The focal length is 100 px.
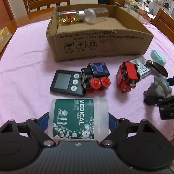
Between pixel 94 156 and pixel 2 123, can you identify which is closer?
pixel 94 156

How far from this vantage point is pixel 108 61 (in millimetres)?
229

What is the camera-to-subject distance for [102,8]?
0.279 m

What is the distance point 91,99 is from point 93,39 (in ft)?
0.398

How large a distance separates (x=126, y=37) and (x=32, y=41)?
0.276 meters

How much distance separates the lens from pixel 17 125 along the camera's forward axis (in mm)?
73

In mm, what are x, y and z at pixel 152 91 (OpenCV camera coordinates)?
(131, 8, 170)

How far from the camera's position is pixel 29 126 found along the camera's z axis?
0.073 meters

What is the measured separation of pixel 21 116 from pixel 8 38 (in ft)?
1.106

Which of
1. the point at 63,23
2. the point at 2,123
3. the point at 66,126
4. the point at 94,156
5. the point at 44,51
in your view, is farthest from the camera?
the point at 63,23

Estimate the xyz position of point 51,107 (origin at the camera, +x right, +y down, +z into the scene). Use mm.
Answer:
(-47, 28, 127)

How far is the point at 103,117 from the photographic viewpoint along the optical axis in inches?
4.82

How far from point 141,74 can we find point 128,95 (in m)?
0.065

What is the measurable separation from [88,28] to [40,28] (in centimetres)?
18.6

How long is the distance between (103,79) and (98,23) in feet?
0.820

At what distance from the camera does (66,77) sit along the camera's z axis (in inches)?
7.65

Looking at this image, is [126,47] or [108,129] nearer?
[108,129]

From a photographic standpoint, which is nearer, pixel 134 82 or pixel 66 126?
pixel 66 126

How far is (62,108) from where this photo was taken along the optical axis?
0.126 metres

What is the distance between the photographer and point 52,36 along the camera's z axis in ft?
0.517

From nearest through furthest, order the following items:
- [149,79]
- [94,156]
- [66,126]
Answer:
[94,156], [66,126], [149,79]

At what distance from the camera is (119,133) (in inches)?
2.79

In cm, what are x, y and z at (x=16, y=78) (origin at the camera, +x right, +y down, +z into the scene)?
(-16.7, -2.2, 19.6)
